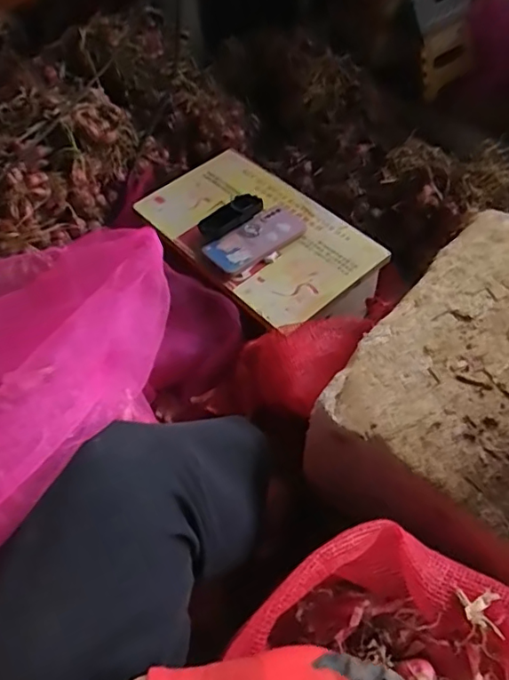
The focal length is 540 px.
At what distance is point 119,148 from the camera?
103.3 centimetres

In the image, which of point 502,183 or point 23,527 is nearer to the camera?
point 23,527

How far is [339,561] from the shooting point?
0.42 meters

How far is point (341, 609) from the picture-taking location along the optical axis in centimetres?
47.3

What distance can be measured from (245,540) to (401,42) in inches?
55.71

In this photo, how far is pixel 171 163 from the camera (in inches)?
44.08

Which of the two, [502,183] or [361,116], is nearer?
[502,183]

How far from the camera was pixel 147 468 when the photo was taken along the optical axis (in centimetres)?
37.6

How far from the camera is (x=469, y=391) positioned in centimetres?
56.5

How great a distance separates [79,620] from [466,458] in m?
0.38

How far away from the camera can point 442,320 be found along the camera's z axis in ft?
2.04

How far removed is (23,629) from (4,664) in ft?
0.06

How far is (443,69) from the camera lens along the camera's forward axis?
153.0 centimetres

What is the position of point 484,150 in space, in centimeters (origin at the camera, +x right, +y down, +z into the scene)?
(45.0, -37.0, 107.4)

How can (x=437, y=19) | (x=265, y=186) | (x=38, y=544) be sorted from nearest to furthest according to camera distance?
(x=38, y=544) < (x=265, y=186) < (x=437, y=19)

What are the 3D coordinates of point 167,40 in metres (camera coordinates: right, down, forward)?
(-0.198, -0.681, 1.252)

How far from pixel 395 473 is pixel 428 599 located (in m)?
0.13

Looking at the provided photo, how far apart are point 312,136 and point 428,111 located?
509 millimetres

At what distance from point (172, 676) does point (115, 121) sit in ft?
3.15

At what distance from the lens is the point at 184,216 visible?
947mm

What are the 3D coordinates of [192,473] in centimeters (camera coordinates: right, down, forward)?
(-4.8, 10.4, 41.9)

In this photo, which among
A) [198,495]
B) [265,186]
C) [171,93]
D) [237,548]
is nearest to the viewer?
[198,495]

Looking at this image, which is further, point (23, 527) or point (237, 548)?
point (237, 548)
